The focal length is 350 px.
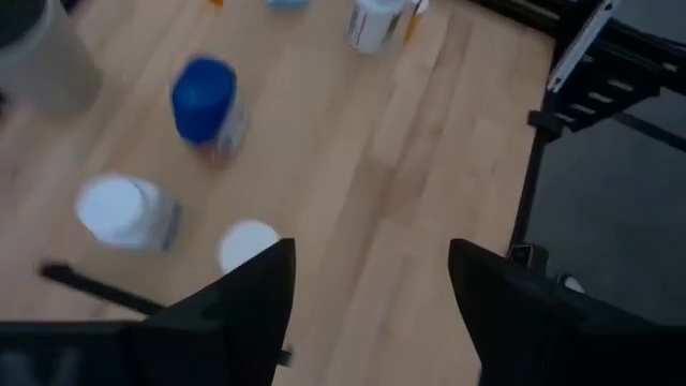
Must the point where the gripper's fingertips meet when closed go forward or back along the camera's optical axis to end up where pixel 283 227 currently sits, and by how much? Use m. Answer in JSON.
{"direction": "forward", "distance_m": 0.212}

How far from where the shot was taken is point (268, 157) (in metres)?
0.335

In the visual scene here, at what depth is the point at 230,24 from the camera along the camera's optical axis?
1.188 feet

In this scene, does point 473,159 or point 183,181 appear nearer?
point 183,181

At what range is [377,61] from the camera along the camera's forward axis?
38.0 cm

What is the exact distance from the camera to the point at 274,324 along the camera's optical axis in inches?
3.31

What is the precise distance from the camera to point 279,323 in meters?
0.088

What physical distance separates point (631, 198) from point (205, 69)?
189.4cm

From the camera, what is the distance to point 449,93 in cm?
56.2

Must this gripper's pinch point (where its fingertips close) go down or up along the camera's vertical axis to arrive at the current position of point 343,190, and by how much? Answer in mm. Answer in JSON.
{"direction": "up", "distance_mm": 25}

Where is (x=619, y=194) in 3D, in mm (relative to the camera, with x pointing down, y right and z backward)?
(-7, 1223, -1533)

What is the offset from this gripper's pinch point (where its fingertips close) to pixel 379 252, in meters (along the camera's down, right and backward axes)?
(0.059, 0.038, -0.372)

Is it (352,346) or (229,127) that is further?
(352,346)

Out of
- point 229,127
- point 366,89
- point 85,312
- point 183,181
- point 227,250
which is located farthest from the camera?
point 85,312

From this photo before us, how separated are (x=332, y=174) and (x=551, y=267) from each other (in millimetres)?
1391

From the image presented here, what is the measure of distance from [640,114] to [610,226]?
0.629 meters

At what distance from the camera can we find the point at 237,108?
11.16 inches

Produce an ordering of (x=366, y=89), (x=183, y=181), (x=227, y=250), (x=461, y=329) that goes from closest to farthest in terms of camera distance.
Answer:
(x=227, y=250)
(x=183, y=181)
(x=366, y=89)
(x=461, y=329)

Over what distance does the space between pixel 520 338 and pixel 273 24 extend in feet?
1.261

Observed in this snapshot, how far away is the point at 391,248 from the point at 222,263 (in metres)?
0.285

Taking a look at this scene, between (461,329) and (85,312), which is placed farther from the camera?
(461,329)

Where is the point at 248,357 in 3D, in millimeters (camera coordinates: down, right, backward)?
(31, -19, -67)

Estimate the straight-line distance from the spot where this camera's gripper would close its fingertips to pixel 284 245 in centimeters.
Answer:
3.0

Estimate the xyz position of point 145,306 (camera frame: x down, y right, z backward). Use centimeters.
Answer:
(9.2, -16.8, -28.9)

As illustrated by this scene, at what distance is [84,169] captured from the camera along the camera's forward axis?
1.461 ft

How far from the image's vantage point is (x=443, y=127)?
0.545 metres

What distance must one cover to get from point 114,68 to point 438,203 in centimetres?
50.2
